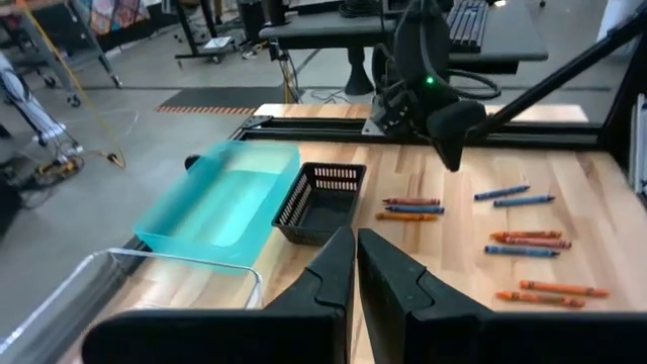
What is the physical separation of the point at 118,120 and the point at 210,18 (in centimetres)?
207.5

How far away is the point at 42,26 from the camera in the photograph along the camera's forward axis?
363.2 centimetres

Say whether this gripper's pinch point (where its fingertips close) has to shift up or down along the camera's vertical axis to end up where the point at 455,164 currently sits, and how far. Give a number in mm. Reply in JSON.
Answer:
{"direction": "up", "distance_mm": 48}

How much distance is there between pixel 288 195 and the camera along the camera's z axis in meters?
0.51

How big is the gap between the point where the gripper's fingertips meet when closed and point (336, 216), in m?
0.43

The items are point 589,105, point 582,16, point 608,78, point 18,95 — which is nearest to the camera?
point 589,105

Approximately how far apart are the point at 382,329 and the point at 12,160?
3721 mm

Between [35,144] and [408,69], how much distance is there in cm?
373.9

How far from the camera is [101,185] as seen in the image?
234.1 cm

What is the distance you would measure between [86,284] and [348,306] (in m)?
0.55

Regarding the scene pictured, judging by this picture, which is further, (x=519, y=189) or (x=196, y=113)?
(x=196, y=113)

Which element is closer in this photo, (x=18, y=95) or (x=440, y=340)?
(x=440, y=340)

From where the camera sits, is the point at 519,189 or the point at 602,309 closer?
the point at 602,309

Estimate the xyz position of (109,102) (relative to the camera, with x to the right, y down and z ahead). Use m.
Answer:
(-2.393, -0.909, 3.583)

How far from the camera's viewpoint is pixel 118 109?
339.9cm

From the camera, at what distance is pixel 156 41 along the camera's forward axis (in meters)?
5.31

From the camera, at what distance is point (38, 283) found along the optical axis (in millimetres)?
1690

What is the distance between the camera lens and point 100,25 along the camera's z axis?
484.1 cm

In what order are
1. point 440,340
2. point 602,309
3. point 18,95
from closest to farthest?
point 440,340
point 602,309
point 18,95

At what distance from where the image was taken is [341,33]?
0.93m

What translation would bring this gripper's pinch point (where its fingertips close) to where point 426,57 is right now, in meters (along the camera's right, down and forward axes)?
(0.102, -0.163, 0.257)

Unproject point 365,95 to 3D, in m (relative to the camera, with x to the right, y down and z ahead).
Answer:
(0.342, -0.780, 2.859)

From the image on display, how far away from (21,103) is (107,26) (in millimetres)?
2841

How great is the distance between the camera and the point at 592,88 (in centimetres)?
242.6

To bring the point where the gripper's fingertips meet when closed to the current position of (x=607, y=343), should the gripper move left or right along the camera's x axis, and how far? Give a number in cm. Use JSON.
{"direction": "right", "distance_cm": 2.1}

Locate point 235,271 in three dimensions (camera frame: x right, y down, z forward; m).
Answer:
(-0.134, 0.127, 0.480)

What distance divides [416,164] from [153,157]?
2.47 meters
